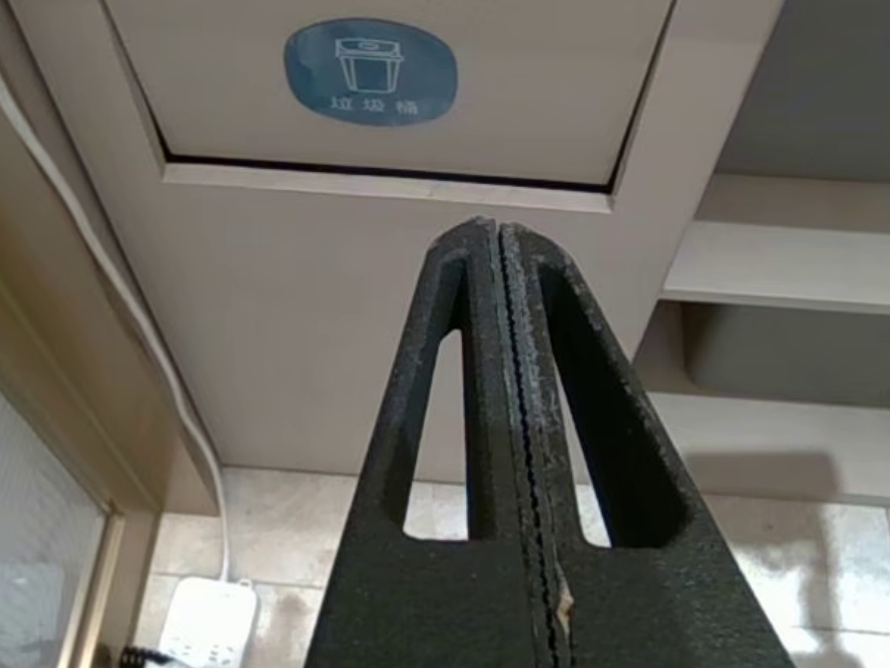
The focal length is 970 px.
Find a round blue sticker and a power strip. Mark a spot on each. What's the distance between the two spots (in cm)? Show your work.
Round blue sticker: pixel (369, 65), depth ≈ 55.7 cm
Power strip: pixel (212, 605), depth ≈ 104.5 cm
Difference in the image plane ≈ 50.4 cm
Depth difference = 104.5 − 55.7 = 48.8 cm
Total distance = √(difference in the image plane² + depth difference²) = √(50.4² + 48.8²) = 70.2 cm
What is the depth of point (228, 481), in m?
1.153
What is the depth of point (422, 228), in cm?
68.3
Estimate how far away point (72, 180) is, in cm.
64.4
